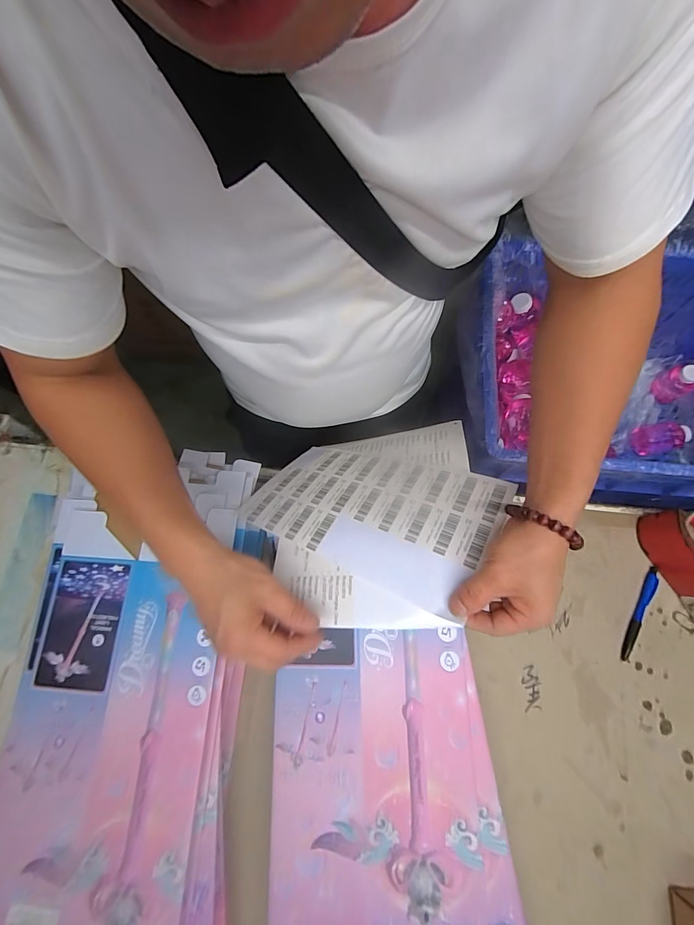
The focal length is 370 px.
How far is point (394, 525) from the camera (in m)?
0.399
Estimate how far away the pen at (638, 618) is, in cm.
48.5
